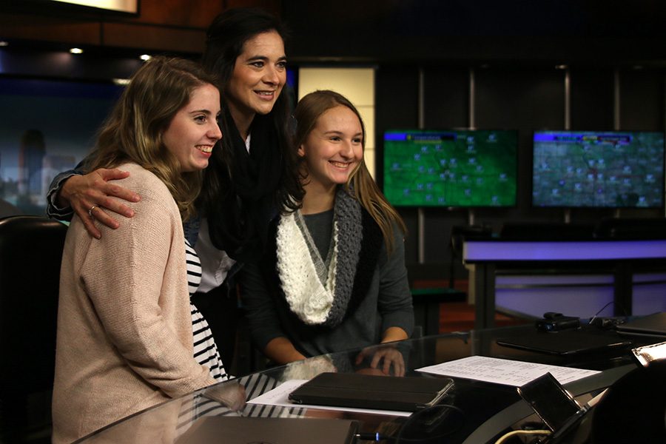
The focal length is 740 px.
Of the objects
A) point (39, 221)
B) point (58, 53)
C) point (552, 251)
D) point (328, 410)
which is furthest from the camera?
point (58, 53)

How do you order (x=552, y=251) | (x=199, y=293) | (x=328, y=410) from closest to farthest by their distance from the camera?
(x=328, y=410)
(x=199, y=293)
(x=552, y=251)

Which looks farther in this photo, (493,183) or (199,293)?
(493,183)

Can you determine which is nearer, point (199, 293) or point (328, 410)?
point (328, 410)

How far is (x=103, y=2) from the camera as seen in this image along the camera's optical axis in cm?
556

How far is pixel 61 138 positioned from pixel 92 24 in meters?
1.18

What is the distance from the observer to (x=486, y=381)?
1.26 m

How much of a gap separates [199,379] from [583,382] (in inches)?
27.2

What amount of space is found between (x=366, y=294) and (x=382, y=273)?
10cm

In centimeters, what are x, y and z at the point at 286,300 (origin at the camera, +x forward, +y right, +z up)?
(214, -13, -23)

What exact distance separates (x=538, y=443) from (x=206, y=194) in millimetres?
1285

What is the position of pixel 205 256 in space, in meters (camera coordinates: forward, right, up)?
(2.10, -0.36, -0.10)

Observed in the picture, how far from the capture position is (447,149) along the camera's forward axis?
28.5ft

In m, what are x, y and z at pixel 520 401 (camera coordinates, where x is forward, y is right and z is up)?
(1.14, 0.29, -0.28)

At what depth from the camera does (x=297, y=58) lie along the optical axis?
806 centimetres

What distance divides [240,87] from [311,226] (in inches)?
18.3

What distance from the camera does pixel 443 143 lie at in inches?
342

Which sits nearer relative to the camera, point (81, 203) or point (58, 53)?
point (81, 203)

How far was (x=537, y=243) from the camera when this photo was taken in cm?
469

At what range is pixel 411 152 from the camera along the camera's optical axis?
8648 millimetres

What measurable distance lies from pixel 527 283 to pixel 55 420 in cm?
373

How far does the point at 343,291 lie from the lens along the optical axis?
2129mm

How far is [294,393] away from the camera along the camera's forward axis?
1.10m
